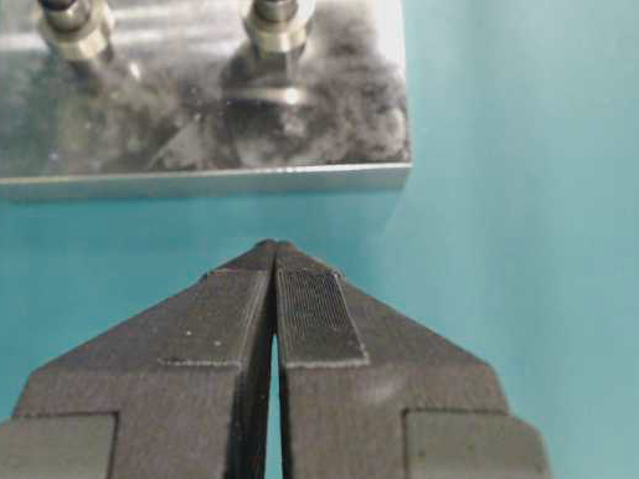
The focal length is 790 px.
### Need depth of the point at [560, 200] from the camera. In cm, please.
29.2 cm

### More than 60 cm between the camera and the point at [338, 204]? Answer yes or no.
No

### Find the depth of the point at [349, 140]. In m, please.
0.275 m

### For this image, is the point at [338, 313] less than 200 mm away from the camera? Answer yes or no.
Yes

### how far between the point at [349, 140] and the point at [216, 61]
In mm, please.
57 mm

